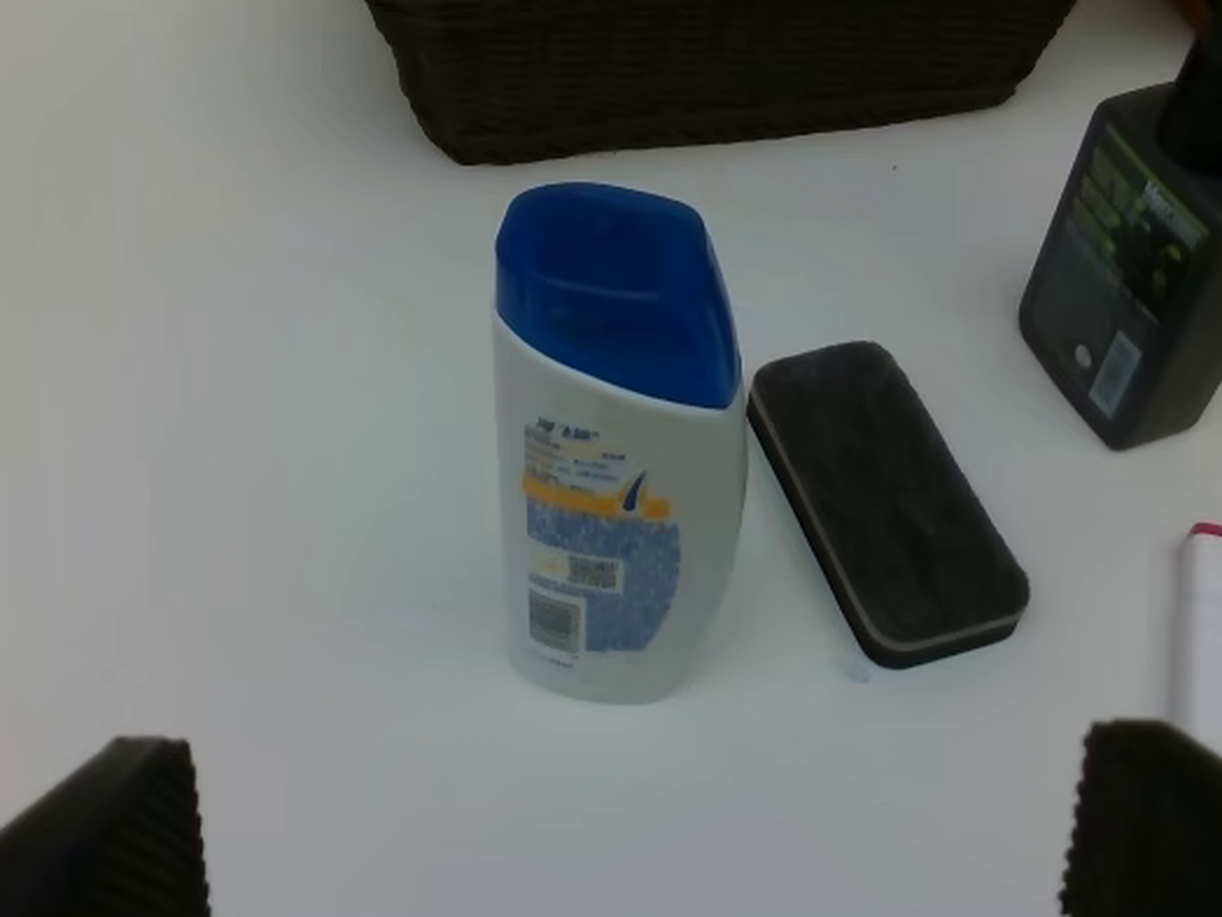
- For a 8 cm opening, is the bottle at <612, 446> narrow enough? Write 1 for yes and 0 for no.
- 1
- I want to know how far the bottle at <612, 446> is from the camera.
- It's about 30.4 cm away.
